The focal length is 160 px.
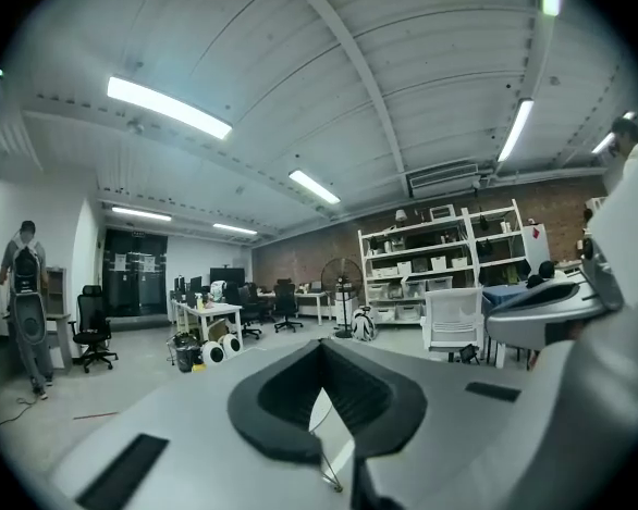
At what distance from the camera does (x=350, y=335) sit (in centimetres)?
263.7

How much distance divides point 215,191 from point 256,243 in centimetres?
311.6

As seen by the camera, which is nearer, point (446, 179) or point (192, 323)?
point (446, 179)

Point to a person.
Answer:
(26, 301)

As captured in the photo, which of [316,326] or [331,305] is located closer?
[316,326]

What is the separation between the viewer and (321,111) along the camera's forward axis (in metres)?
1.46

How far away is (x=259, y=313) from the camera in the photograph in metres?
3.13

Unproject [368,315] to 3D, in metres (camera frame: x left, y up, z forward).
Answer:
(-0.814, -1.001, 2.555)

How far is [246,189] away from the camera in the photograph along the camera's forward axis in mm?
2828

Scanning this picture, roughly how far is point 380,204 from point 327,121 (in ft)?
8.16

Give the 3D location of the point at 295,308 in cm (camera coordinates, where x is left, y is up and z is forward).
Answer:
(51.7, -118.5, 352.9)

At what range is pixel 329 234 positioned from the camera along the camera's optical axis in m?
4.28

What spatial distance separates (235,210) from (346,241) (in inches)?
109.51

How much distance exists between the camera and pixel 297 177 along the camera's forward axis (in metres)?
2.10

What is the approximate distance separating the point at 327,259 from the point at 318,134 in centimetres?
295.1

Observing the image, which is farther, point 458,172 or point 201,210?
point 201,210

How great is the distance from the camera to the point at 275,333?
311.2 cm

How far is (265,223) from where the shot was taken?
460.0 cm
